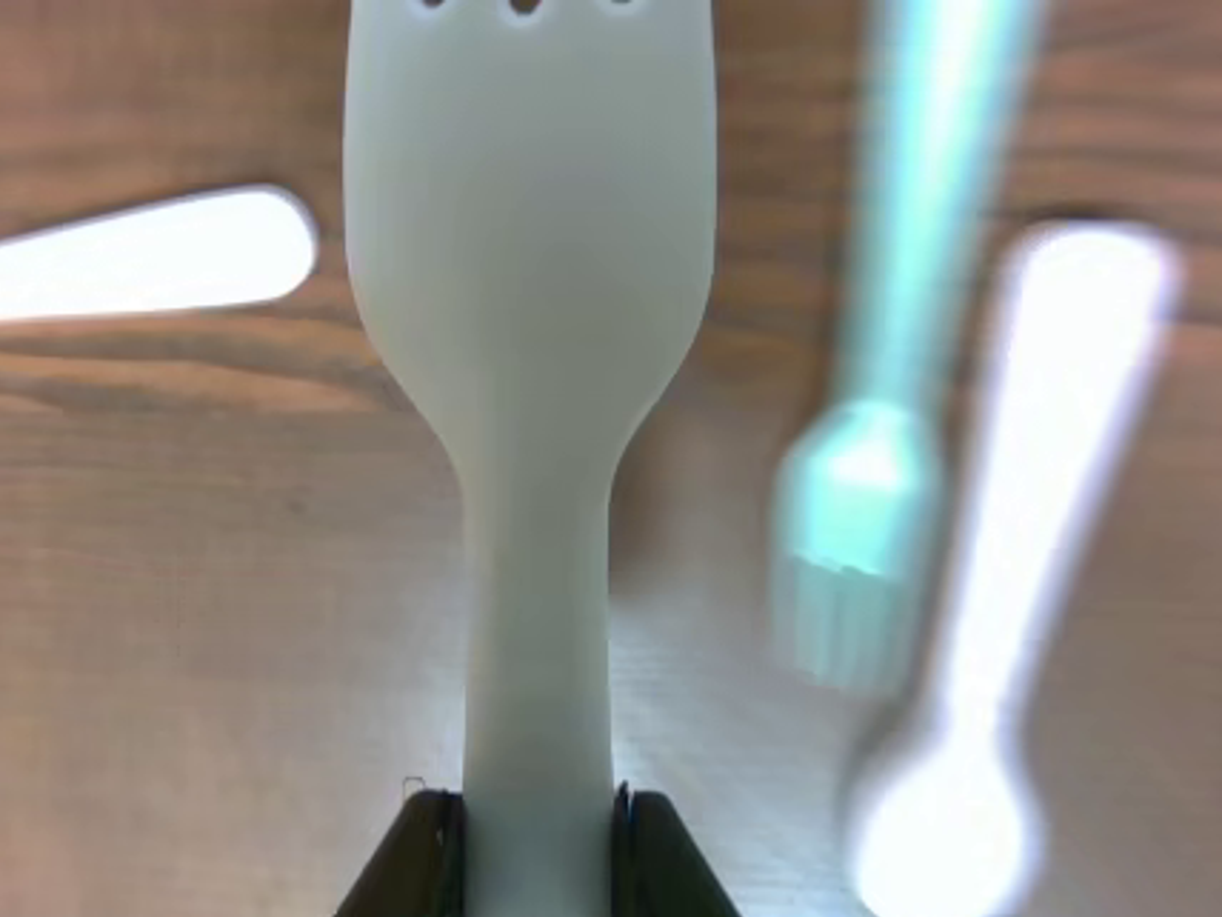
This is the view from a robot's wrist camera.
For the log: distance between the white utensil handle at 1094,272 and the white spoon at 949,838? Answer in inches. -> Somewhere around 4.9 in.
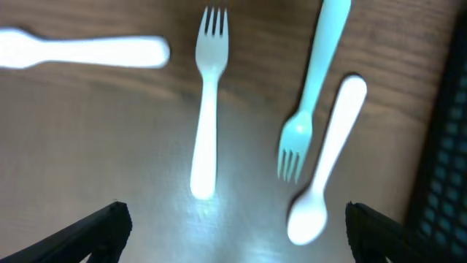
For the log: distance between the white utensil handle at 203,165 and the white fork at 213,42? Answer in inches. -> Somewhere around 4.1 in.
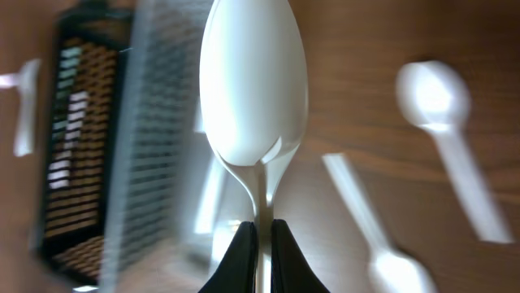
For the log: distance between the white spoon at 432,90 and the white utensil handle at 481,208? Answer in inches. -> Somewhere around 4.4 in.
